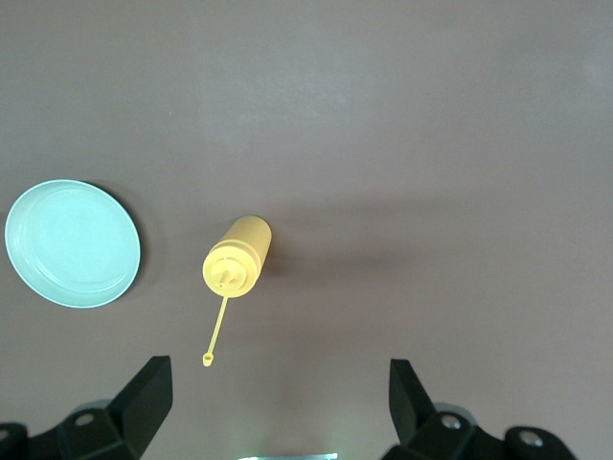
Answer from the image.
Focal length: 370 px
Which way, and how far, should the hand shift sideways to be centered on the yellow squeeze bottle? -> 69 mm left
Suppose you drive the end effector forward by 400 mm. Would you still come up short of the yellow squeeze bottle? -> No
